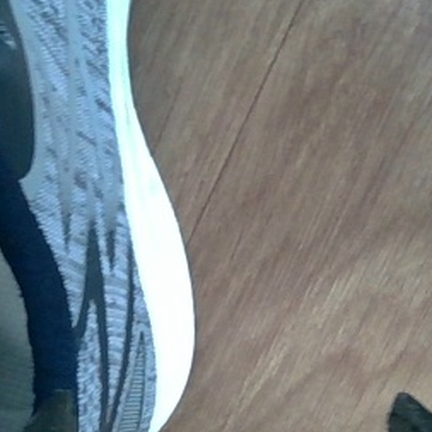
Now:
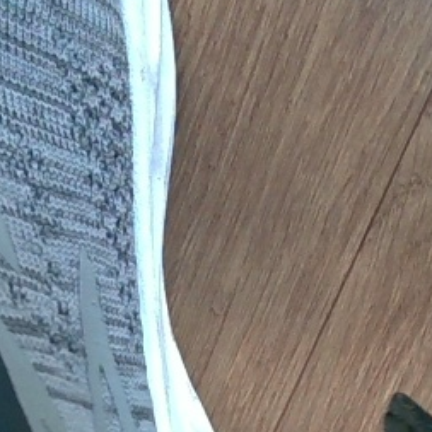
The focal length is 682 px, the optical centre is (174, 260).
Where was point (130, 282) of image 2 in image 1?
[100, 19]
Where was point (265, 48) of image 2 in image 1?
out of view
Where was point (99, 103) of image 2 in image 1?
out of view
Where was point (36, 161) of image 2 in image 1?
out of view
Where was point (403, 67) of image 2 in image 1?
out of view
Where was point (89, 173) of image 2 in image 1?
out of view
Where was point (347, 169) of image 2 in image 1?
out of view
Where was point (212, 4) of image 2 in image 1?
out of view
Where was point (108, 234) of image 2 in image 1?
out of view
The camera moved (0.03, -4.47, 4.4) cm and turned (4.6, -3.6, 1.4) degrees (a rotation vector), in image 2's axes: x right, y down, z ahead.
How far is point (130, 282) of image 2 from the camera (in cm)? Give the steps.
Match in image 1: (100, 19)
Lens distortion: small
With the camera's turn undone = (100, 19) rotated by (-4.6, 3.6, -1.4) degrees = (139, 81)
Parallax in y = 81 - 282 = -201 px
Pixels from centre = 81 - 260 = -179 px
Depth = (focal length × move down - pixels from centre × move ahead) / parallax = (682 × (-4.47) - (-179) × 4.4) / (-201) = (-3048.54 - (-787.6)) / (-201) = -2260.94 / (-201) = 11.2 cm
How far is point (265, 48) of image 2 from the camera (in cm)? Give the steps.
Match in image 1: out of view, so can't triangulate
Depth by eye ≈ 14.9 cm
